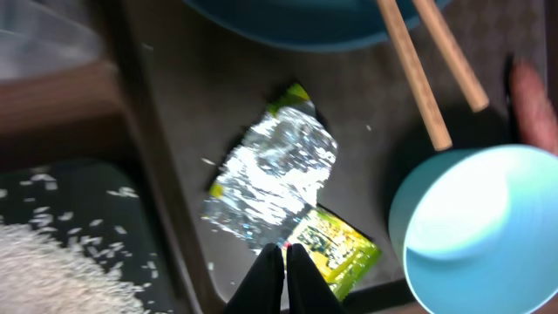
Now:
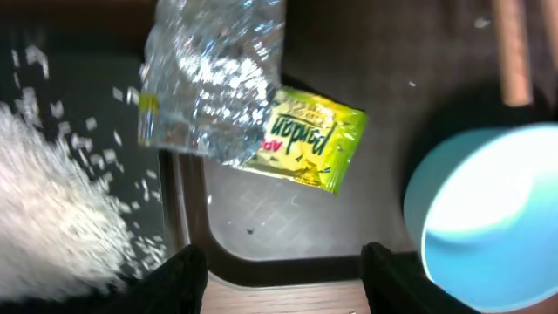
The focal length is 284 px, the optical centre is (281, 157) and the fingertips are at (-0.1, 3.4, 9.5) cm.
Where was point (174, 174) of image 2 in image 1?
[174, 251]
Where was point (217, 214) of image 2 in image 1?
[221, 278]
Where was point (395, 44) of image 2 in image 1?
[344, 98]
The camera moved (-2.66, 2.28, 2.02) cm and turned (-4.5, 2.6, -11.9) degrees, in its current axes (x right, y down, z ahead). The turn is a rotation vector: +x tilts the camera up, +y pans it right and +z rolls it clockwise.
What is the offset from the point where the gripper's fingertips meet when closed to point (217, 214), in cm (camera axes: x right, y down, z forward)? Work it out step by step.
Same point in image 1: (221, 278)
Lens distortion: small
Without the rotation = (221, 278) rotated by (4.5, -2.6, 11.9) degrees = (188, 238)
Parallax in x = 188 − 217 = -29 px
Pixels from centre = 188 − 281 = -93 px
Depth = (focal length × move right − pixels from centre × move ahead) ÷ parallax = (284 × (-2.66) − (-93) × 2.02) ÷ (-29) = (-755.44 − (-187.86)) ÷ (-29) = -567.58 ÷ (-29) = 19.6 cm
Right of the camera = (x − centre x) × depth ÷ focal length = (217 − 281) × 19.6 ÷ 284 = -4.4 cm
Down from the camera = (y − centre y) × depth ÷ focal length = (214 − 157) × 19.6 ÷ 284 = 3.9 cm
From the fingertips = (right, down, depth) − fingertips = (-4.4, 3.9, 19.6) − (-0.1, 3.4, 9.5) = (-4.3, 0.5, 10.1) cm
Would the fingertips close on that exact spot? no
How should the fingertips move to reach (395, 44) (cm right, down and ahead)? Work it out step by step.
Same point in image 1: (344, 98)
Lens distortion: small
Without the rotation = (344, 98) rotated by (4.5, -2.6, 11.9) degrees = (345, 88)
Parallax in x = 345 − 395 = -50 px
Pixels from centre = 345 − 281 = 64 px
Depth = (focal length × move right − pixels from centre × move ahead) ÷ parallax = (284 × (-2.66) − 64 × 2.02) ÷ (-50) = (-755.44 − 129.28) ÷ (-50) = -884.72 ÷ (-50) = 17.7 cm
Right of the camera = (x − centre x) × depth ÷ focal length = (395 − 281) × 17.7 ÷ 284 = 7.1 cm
Down from the camera = (y − centre y) × depth ÷ focal length = (44 − 157) × 17.7 ÷ 284 = -7.0 cm
From the fingertips = (right, down, depth) − fingertips = (7.1, -7.0, 17.7) − (-0.1, 3.4, 9.5) = (7.2, -10.4, 8.2) cm
Would the fingertips close on that exact spot? no
